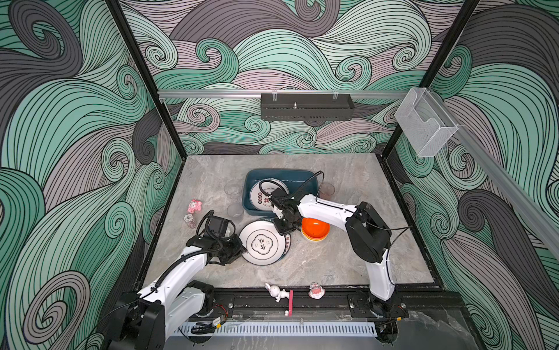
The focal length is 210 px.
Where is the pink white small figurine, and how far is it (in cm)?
(316, 291), 74.9 cm
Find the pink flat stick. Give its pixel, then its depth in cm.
(291, 292), 73.9 cm
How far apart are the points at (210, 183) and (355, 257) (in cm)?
77.8
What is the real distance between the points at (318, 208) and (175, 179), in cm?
90.1
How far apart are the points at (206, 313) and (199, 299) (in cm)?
14.3
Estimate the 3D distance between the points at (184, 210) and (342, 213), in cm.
75.3
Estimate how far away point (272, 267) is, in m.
0.84
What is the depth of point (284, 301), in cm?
74.9
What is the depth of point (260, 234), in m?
0.91
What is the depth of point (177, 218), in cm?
98.8
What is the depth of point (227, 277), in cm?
81.9
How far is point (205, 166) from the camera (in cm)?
119.1
